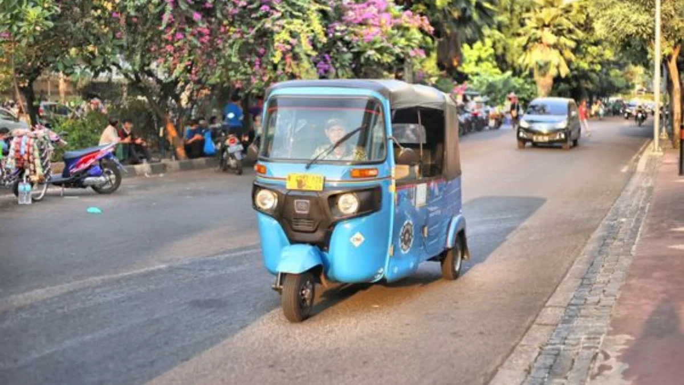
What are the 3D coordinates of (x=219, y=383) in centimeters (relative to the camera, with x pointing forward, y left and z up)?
(550, 77, -120)

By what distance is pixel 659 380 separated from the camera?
522cm

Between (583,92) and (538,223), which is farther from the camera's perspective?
(583,92)

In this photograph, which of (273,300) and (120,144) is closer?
(273,300)

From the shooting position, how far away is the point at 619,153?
90.0ft

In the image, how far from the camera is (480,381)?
5625 mm

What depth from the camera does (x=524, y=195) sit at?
16.1m

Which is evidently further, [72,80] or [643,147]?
[643,147]

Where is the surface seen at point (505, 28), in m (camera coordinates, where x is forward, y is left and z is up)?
(62.12, -11.61, 11.63)

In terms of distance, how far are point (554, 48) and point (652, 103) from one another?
68.7ft

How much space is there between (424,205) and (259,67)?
14.0 meters

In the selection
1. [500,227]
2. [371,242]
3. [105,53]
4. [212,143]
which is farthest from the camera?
[212,143]

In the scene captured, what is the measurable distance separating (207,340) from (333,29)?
17.9m

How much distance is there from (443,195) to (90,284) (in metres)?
3.50

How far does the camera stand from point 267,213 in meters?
7.31

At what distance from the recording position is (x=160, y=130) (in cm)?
2447

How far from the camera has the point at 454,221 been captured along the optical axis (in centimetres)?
888

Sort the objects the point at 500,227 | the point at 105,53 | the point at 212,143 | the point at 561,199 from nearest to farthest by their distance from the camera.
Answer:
the point at 500,227 → the point at 561,199 → the point at 105,53 → the point at 212,143

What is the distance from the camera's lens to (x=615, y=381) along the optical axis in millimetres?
5258

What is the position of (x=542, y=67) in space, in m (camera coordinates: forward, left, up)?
(60.09, -13.82, 8.62)

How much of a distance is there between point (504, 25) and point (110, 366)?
2297 inches

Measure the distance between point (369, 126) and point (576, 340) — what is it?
2.40m

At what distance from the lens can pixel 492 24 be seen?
42.2 m
